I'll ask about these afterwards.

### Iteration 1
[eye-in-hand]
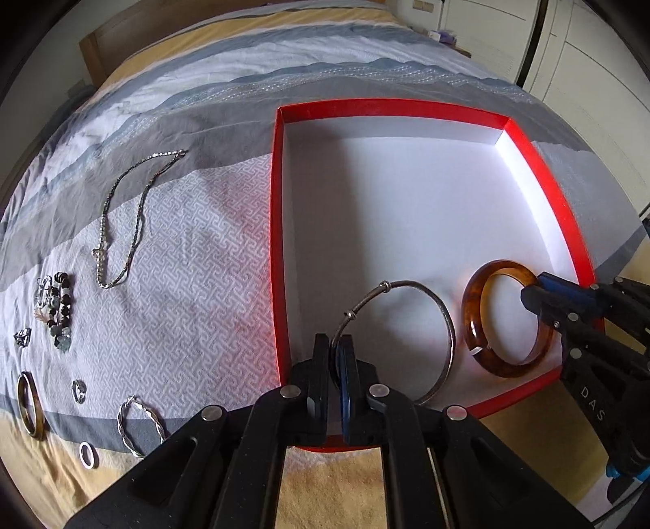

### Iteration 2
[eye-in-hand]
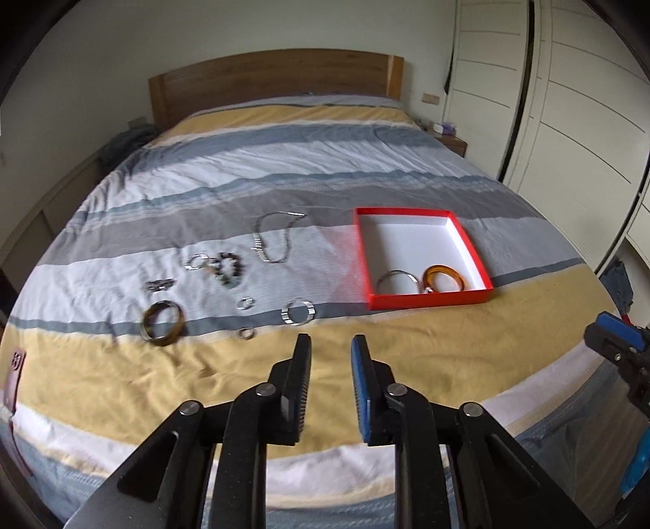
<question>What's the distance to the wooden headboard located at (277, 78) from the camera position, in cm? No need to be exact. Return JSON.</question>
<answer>{"estimate_cm": 128}</answer>
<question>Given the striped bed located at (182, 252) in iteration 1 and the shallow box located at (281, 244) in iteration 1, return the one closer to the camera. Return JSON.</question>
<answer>{"estimate": "shallow box"}</answer>
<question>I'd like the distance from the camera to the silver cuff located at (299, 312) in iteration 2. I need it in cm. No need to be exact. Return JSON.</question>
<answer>{"estimate_cm": 34}</answer>
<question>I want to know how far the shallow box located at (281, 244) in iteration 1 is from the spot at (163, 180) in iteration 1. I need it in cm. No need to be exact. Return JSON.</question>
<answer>{"estimate_cm": 15}</answer>
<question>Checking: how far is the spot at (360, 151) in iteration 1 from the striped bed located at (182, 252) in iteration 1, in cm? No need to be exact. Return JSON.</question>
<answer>{"estimate_cm": 15}</answer>
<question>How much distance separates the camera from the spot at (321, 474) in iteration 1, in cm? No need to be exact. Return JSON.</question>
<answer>{"estimate_cm": 9}</answer>
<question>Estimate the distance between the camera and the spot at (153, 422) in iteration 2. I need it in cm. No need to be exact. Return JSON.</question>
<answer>{"estimate_cm": 21}</answer>
